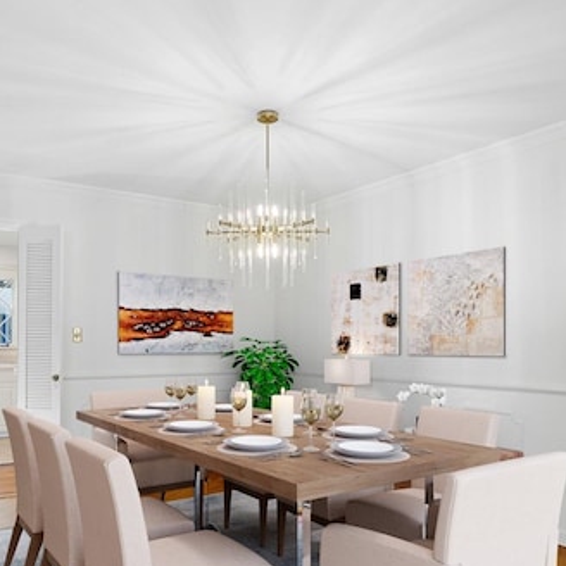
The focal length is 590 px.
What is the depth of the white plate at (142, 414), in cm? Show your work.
Opposite edges: (119, 413), (164, 413)
Actual size ≈ 23.6 cm
Size in the image = 164 - 119 = 45 px
Distance = focal length × actual size / size in the image = 590 × 23.6 / 45 = 309.4 cm
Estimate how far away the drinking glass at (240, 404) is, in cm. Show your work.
Opposite edges: (240, 381), (242, 428)
Actual size ≈ 21.5 cm
Size in the image = √((242 - 240)² + (428 - 381)²) = 47 px
Distance = focal length × actual size / size in the image = 590 × 21.5 / 47 = 269.9 cm
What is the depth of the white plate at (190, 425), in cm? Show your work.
Opposite edges: (163, 426), (217, 426)
Actual size ≈ 23.6 cm
Size in the image = 217 - 163 = 54 px
Distance = focal length × actual size / size in the image = 590 × 23.6 / 54 = 257.9 cm
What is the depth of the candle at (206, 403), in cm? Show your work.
Opposite edges: (207, 380), (206, 420)
Actual size ≈ 19.8 cm
Size in the image = √((207 - 206)² + (420 - 380)²) = 40 px
Distance = focal length × actual size / size in the image = 590 × 19.8 / 40 = 292.1 cm
